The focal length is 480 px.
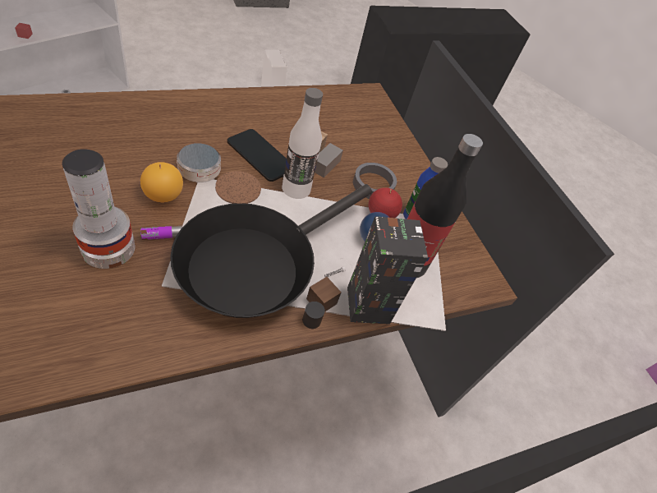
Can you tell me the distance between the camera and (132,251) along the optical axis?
822 mm

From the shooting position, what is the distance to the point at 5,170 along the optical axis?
2.932 feet

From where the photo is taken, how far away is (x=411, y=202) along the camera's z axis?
0.971 metres

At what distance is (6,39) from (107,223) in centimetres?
156.7

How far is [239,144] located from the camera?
3.431 feet

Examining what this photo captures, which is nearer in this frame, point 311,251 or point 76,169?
point 76,169

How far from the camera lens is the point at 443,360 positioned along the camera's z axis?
1.463m

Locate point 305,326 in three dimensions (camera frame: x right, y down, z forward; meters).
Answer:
(-0.038, 0.134, 0.807)

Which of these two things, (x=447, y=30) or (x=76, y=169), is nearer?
(x=76, y=169)

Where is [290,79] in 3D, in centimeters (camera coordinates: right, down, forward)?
(-20.3, -89.0, 256.2)

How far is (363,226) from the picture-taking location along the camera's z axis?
35.74 inches

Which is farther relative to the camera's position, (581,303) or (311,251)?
(581,303)

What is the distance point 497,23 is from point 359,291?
5.745 feet

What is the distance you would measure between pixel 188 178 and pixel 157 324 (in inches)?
12.63

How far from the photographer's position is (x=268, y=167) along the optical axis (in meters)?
1.018

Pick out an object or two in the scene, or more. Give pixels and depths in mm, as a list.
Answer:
- can [90,190]: 686 mm
- block [324,293]: 805 mm
- cylinder [313,315]: 783 mm
- bottle [304,148]: 881 mm

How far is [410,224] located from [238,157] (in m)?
0.469

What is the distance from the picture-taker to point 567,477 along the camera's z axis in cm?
149.7
